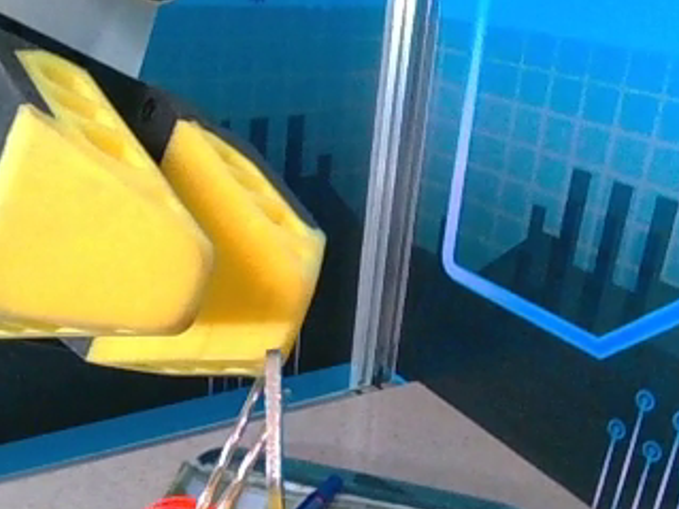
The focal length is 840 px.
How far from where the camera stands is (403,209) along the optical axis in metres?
0.943

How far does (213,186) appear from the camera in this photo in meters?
0.169

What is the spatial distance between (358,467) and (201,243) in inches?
27.86

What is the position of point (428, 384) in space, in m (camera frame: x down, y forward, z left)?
(0.149, 0.963, -0.100)

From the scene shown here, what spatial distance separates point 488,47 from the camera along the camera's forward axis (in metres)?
0.828

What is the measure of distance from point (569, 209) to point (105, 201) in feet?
2.265

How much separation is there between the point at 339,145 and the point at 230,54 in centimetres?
16.8

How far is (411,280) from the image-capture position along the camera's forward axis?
96.7 cm

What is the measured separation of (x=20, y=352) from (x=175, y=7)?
1.161 feet

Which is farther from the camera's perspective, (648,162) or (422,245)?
(422,245)

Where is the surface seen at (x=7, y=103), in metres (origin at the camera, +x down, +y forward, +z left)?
(-0.024, 0.127, 0.052)

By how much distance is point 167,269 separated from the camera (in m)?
0.126

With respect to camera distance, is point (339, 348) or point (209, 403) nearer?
point (209, 403)

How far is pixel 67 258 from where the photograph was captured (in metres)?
0.125

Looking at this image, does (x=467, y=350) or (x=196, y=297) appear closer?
(x=196, y=297)

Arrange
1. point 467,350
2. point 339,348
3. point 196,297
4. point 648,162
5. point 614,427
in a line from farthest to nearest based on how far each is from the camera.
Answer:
point 339,348
point 467,350
point 614,427
point 648,162
point 196,297

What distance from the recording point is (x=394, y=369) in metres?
1.010

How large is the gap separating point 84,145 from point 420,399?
837 millimetres

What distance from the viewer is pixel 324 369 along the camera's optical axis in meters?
1.003

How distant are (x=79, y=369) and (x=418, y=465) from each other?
348mm

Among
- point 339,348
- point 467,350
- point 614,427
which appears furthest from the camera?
point 339,348

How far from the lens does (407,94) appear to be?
892 millimetres

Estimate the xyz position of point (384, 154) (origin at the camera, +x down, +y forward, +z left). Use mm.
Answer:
(-109, 922, -47)
